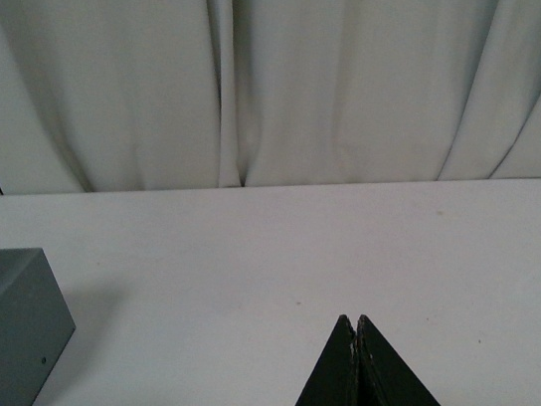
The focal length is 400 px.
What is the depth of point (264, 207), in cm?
52.7
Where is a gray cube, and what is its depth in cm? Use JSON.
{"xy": [33, 324], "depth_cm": 27.2}
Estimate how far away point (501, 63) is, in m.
0.478
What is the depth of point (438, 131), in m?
0.545
